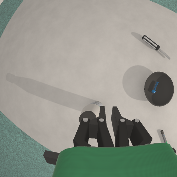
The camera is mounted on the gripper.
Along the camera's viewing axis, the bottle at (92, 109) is 212 mm out.
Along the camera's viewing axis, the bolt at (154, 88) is 289 mm out.
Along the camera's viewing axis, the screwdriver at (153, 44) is 289 mm out.
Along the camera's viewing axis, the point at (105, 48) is 340 mm out.
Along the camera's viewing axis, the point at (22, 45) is 416 mm out.
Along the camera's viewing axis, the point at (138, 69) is 315 mm out.
